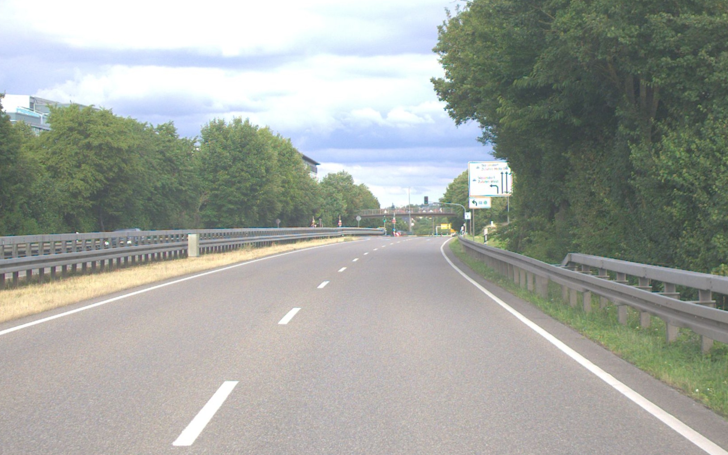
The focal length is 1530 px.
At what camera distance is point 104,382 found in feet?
46.1

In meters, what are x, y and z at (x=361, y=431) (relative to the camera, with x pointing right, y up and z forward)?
(-0.02, -1.44, 10.92)

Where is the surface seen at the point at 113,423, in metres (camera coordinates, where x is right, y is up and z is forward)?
(-1.83, -1.43, 11.24)

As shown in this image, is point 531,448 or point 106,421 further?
point 106,421

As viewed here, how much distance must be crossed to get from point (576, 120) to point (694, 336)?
20.1 meters

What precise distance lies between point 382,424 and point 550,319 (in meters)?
12.1

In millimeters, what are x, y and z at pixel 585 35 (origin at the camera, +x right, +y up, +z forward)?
(4071, 3500, 28186)

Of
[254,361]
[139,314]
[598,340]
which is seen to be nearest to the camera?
[254,361]

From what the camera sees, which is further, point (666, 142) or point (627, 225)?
point (627, 225)

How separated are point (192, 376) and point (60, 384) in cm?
136

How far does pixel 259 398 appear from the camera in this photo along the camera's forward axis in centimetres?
1287

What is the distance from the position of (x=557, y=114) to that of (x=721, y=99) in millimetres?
7839

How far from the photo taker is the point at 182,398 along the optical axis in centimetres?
1279

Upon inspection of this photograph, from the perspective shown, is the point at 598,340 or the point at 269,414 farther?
the point at 598,340

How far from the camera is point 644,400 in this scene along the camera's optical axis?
1284cm

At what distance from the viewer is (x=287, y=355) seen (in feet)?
55.1

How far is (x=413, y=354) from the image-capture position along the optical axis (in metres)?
17.1

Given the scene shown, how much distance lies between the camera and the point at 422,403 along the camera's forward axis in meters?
12.5

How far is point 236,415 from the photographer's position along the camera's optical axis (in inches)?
463

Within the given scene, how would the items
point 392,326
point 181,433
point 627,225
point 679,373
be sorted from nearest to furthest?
point 181,433 < point 679,373 < point 392,326 < point 627,225

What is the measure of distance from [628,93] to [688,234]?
548cm

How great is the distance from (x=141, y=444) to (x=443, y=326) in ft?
36.7

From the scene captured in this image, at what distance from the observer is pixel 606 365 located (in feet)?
51.6
